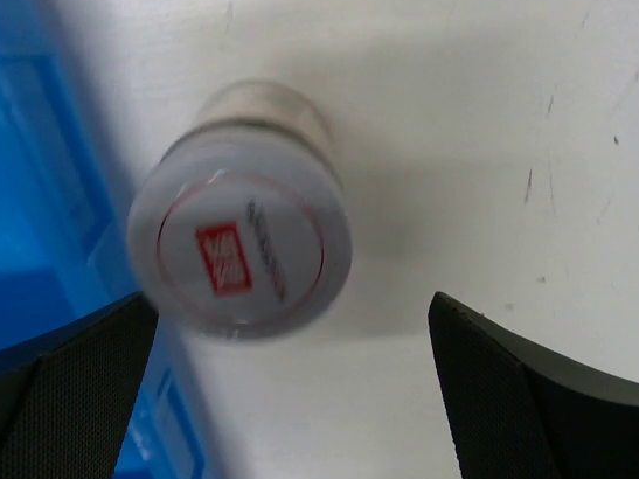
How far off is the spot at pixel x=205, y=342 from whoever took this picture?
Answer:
Roughly 25.3 cm from the viewpoint.
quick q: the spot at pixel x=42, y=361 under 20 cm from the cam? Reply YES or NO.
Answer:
YES
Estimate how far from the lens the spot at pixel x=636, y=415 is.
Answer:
I'd estimate 5.6 cm.
